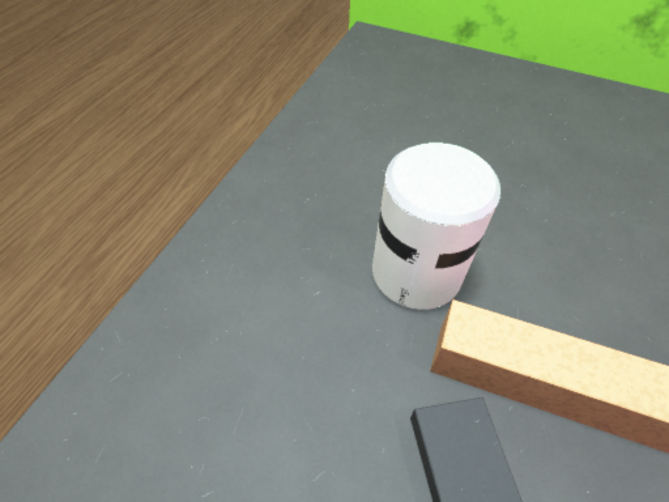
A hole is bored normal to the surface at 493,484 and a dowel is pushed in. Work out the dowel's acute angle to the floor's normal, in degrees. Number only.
0

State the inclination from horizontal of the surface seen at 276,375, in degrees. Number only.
0

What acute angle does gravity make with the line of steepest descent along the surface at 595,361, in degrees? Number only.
90

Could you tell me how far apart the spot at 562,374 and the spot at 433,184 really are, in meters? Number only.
0.144

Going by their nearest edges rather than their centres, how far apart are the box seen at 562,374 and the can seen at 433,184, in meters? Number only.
0.015

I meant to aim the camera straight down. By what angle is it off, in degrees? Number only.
37

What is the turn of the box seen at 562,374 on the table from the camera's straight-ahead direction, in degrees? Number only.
71

